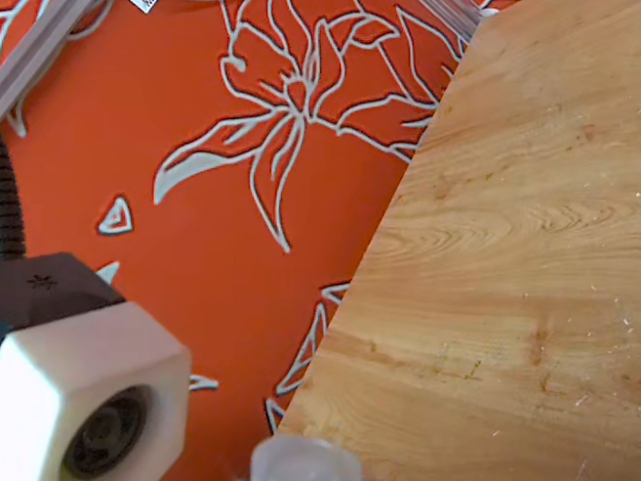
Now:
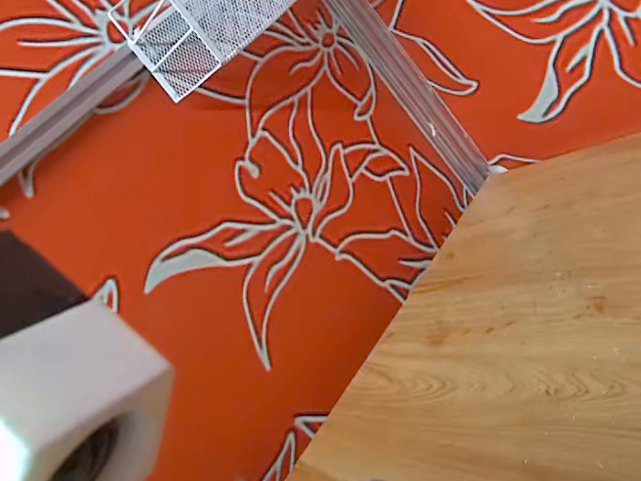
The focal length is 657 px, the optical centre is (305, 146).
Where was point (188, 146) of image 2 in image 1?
[169, 54]
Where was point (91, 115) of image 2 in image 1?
[64, 43]
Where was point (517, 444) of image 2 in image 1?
[518, 281]
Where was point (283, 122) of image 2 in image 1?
[261, 9]
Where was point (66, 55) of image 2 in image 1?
out of view
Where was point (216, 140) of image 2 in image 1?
[195, 41]
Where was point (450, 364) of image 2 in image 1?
[455, 216]
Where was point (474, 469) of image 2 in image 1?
[482, 310]
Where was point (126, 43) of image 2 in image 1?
out of view
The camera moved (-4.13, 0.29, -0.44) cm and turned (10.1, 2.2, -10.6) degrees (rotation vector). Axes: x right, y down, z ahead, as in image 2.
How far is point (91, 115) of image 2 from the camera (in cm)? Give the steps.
In image 1: (64, 43)
Lens distortion: small, but non-square pixels can throw off triangulation
Depth ~ 72.2 cm
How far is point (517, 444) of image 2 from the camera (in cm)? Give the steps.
In image 1: (518, 281)
Lens distortion: small, but non-square pixels can throw off triangulation
Depth ~ 48.9 cm
